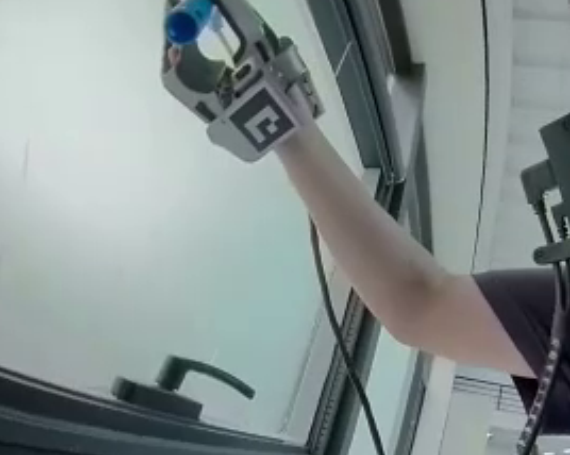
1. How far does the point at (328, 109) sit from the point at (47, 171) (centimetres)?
Close to 61.6 centimetres.
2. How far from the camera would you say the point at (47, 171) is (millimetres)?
Estimated at 246 millimetres.
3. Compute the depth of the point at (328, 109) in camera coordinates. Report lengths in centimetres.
The camera is 74.5 centimetres from the point at (328, 109).
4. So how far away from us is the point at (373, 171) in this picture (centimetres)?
The point at (373, 171) sits about 92.6 centimetres away.
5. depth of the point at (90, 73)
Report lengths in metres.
0.285 metres, roughly.
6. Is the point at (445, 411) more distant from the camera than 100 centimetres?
Yep.
